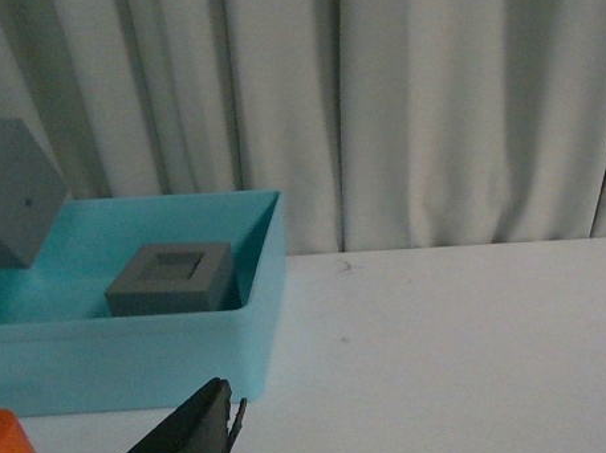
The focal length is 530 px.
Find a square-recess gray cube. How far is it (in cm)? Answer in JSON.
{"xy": [171, 277], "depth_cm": 48.4}
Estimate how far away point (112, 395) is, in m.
0.442
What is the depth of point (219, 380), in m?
0.097
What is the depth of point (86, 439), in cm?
43.0
